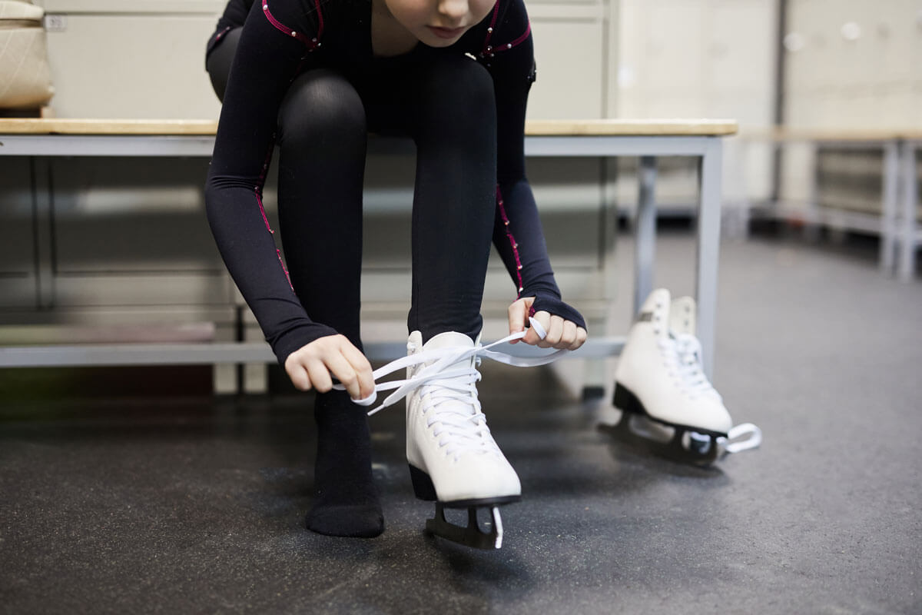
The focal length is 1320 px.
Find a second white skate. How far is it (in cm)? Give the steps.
Location: (673, 388)
Endpoints: (641, 307), (702, 463)
Span in the image = sqrt((702 - 641)^2 + (463 - 307)^2) = 168 px
Actual span: about 23.7 cm
Distance from the camera = focal length * actual span / span in the image = 1320 * 23.7 / 168 = 186.2 cm
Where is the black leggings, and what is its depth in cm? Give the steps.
Location: (339, 174)
Endpoints: (353, 77), (433, 334)
Span in the image = sqrt((433 - 353)^2 + (334 - 77)^2) = 269 px
Actual span: about 31.1 cm
Distance from the camera = focal length * actual span / span in the image = 1320 * 31.1 / 269 = 152.6 cm
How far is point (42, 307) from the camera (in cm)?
218.2
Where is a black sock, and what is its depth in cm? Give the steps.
Location: (344, 470)
Endpoints: (336, 391), (349, 535)
Span in the image = sqrt((349 - 336)^2 + (535 - 391)^2) = 145 px
Actual span: about 16.9 cm
Distance from the camera = focal length * actual span / span in the image = 1320 * 16.9 / 145 = 153.8 cm
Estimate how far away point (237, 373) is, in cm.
229.5
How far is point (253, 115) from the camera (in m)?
1.496
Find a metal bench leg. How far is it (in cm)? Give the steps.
Location: (709, 250)
Endpoints: (707, 375), (711, 137)
Span in the image = sqrt((711 - 707)^2 + (375 - 137)^2) = 238 px
Actual span: about 34.0 cm
Distance from the camera = focal length * actual span / span in the image = 1320 * 34.0 / 238 = 188.6 cm
